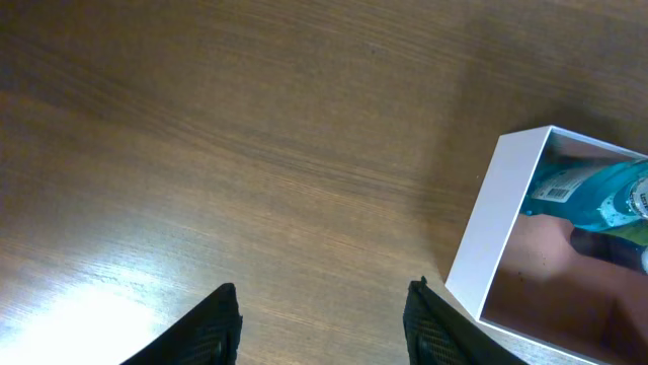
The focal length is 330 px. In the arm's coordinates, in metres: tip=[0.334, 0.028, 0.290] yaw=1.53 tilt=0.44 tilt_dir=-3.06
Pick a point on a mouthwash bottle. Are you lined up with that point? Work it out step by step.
Mouthwash bottle: pixel (590, 192)
Spot straight below the gripper: (338, 207)
Offset right in the picture ≈ 0.210 m
Offset up in the picture ≈ 0.026 m
Picture right, in the arm's axes = (cos(yaw), sin(yaw)) = (cos(1.53), sin(1.53)) = (0.041, 0.999)
Picture up, in the arm's axes = (-sin(yaw), cos(yaw)) = (-0.999, 0.041)
Move = offset right × picture right + offset up × picture up = 0.210 × (0.041, 0.999) + 0.026 × (-0.999, 0.041) = (-0.017, 0.211) m
New position = tip + move = (0.334, 0.028) + (-0.017, 0.211) = (0.317, 0.239) m
Distance to move = √((-0.017)² + 0.211²) = 0.212 m
Lined up (within 0.02 m)? 0.212 ≥ 0.02, so no
